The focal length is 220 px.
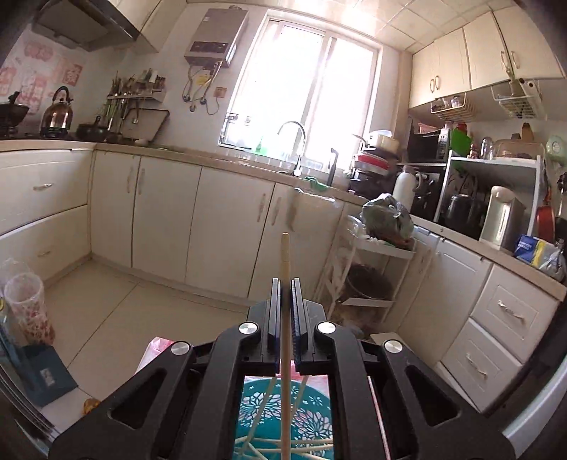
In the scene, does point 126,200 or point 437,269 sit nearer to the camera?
point 437,269

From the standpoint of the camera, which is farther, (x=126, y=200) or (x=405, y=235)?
(x=126, y=200)

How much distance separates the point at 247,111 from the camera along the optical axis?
1.471 m

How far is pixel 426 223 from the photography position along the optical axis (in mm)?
908

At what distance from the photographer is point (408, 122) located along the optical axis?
44.54 inches

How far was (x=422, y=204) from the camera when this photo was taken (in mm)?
1127

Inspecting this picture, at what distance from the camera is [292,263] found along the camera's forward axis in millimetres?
1144

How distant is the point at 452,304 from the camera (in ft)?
2.095

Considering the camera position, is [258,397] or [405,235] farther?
[405,235]

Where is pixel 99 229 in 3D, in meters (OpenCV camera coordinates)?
(-1.125, -0.001, 1.000)

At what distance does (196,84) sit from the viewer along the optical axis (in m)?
1.288

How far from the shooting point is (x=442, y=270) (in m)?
0.747

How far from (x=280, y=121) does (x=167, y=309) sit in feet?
4.858

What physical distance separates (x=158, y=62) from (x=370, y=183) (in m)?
1.950

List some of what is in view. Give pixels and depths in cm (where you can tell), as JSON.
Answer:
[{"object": "pale wooden chopstick", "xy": [285, 255]}, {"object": "table stand cream cabinets", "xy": [160, 219], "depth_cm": 103.1}, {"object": "white shelf trolley", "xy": [378, 248], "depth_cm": 87.4}, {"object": "teal cut-out basket", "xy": [312, 418]}, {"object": "plastic cup", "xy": [30, 308]}, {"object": "sink counter", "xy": [248, 163]}]

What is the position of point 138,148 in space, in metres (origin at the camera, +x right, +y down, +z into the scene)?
(-0.763, -0.431, 0.916)

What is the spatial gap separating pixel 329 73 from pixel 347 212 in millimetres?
1256

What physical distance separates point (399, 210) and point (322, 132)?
3.274 ft
